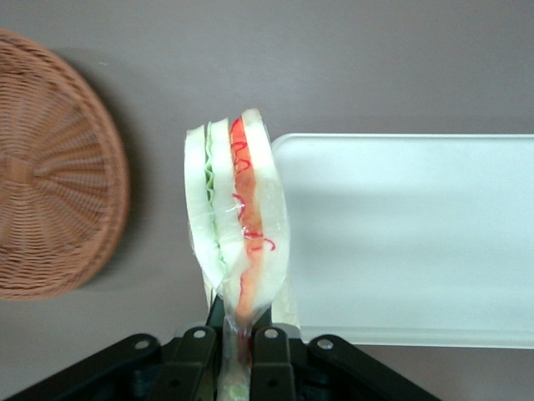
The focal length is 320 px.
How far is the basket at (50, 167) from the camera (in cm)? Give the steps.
Physical span: about 24.8 cm
Edge pixels: (65, 62), (65, 292)
Span in pixels = 292 - 62 = 230 px
Depth = focal length * physical span / span in pixels = 320 * 24.8 / 230 = 34.5 cm
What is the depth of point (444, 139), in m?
0.363
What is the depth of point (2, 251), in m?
0.405
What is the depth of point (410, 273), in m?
0.399
